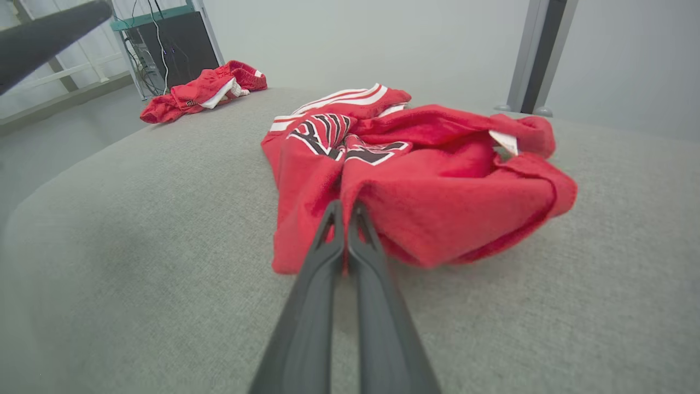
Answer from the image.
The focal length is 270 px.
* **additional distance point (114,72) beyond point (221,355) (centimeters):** 203.4
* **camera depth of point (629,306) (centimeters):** 13.6
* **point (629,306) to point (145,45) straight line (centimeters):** 227.0
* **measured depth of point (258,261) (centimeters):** 20.0
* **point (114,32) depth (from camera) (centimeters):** 155.4
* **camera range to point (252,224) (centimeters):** 22.8
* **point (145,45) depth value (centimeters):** 161.5
